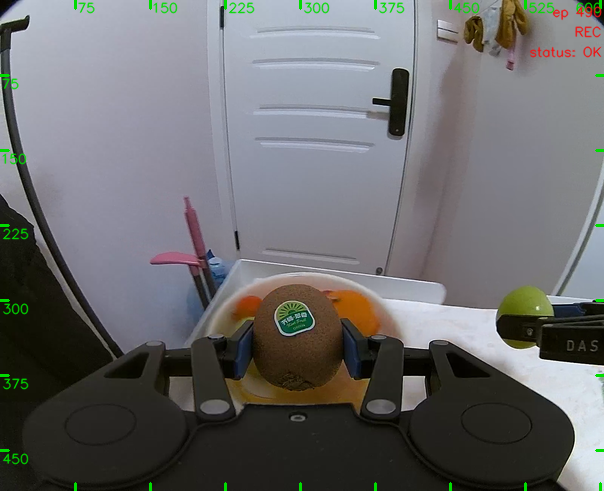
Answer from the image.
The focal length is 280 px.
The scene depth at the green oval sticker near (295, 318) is 13 centimeters.
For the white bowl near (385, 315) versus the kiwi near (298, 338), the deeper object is the white bowl.
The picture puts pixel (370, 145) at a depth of 105 centimeters.
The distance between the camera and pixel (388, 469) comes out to 4 centimeters.
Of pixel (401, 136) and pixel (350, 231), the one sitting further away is pixel (350, 231).
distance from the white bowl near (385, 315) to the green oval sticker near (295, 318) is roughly 20 centimeters
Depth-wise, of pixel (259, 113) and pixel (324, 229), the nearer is pixel (259, 113).
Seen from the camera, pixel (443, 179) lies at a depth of 106 centimeters.
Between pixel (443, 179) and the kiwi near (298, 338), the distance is 118 centimeters.
